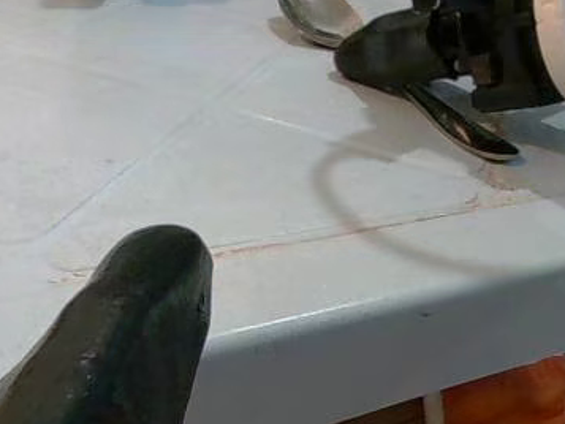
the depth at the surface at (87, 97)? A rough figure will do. It's about 27 cm away.
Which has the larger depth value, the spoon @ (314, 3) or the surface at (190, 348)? That would be the spoon @ (314, 3).
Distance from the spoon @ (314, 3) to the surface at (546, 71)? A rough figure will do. Around 15 cm.
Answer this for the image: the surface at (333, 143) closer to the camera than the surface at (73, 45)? Yes.
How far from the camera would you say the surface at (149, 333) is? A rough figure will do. Its depth is about 7 cm.
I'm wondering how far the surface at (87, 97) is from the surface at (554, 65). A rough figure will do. Somewhere around 18 cm.
